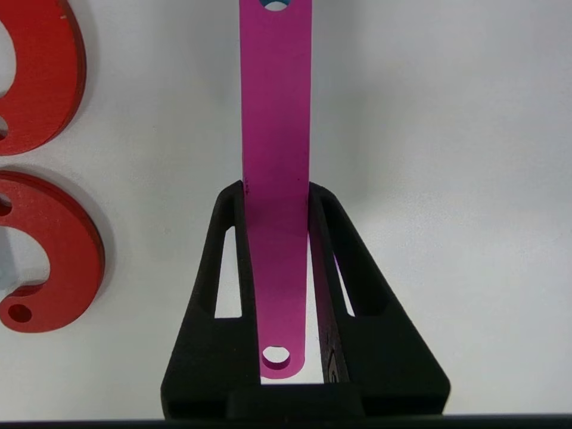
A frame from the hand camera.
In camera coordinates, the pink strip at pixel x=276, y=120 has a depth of 11.5 cm.
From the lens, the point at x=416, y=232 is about 16.9 cm away.
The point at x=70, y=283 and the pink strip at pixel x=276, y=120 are 11.0 cm apart.
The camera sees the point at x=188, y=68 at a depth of 13.2 cm.
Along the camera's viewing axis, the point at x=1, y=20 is 11.2 cm out.
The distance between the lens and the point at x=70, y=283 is 15.1 cm.
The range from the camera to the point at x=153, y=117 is 13.7 cm.
